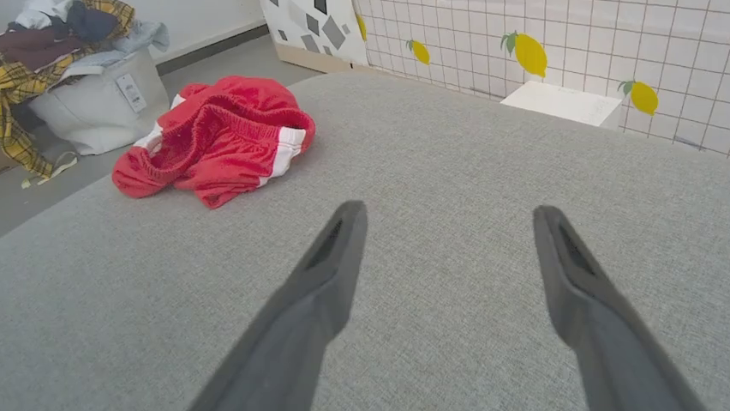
<question>Where in the image can you see any garment?</question>
<answer>(216,138)</answer>
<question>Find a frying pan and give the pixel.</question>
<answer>No frying pan visible.</answer>
